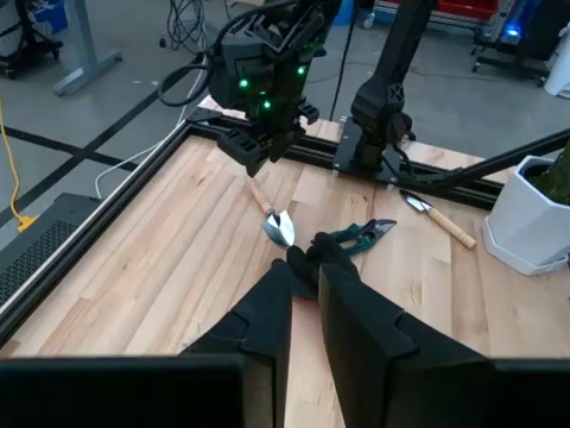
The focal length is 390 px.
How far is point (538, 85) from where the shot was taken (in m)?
3.455

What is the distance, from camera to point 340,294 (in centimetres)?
8.3

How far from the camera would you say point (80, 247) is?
0.540 m

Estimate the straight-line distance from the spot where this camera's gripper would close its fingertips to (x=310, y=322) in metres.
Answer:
0.419

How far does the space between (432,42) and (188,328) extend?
430.1cm

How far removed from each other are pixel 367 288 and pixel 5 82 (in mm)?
3244

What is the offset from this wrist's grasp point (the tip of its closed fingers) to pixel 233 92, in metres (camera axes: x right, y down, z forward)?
(-0.068, -0.165, 0.349)

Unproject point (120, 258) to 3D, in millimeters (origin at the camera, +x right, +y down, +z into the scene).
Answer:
(-239, 65, 548)

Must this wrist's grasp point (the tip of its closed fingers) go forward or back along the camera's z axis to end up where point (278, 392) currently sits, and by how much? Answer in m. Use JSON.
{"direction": "back", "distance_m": 0.039}

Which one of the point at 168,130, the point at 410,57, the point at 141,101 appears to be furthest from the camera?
the point at 141,101

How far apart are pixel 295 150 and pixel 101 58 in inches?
106.98

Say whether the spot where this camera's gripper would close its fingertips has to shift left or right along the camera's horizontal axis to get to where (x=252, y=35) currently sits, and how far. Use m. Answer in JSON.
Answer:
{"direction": "left", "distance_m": 0.045}

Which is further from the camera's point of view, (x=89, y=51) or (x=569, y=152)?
(x=89, y=51)

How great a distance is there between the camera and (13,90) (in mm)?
2476

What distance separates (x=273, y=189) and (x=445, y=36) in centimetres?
431.9

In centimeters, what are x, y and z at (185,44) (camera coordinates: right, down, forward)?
(-85.4, -145.3, 327.2)

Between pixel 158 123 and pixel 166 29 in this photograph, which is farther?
pixel 166 29

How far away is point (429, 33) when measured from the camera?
4.171m

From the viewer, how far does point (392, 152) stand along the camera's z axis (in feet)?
2.559

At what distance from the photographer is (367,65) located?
3424mm

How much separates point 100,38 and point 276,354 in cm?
384.6

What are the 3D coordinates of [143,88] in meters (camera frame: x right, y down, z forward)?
(-1.010, -0.890, 2.696)

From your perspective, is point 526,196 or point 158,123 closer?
point 526,196

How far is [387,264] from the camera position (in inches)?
23.70

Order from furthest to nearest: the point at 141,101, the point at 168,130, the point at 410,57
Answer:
the point at 141,101 > the point at 168,130 > the point at 410,57

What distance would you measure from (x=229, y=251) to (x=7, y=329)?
11.63 inches

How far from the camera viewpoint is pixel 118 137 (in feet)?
7.376
